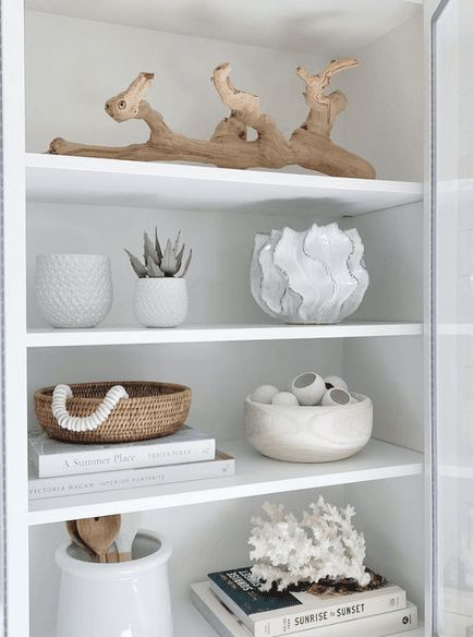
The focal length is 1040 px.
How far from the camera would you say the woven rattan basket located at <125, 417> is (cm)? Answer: The woven rattan basket located at <125, 417> sits about 159.4 centimetres away.
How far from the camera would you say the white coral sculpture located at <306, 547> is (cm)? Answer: The white coral sculpture located at <306, 547> sits about 176.2 centimetres away.
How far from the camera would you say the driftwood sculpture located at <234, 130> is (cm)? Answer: The driftwood sculpture located at <234, 130> sits about 169.0 centimetres away.
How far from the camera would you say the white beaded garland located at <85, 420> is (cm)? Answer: The white beaded garland located at <85, 420> sits about 155.8 centimetres away.
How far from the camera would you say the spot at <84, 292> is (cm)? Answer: The spot at <84, 292> sits about 158.4 centimetres away.
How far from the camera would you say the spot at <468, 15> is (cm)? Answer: The spot at <468, 15> sits about 151.8 centimetres away.
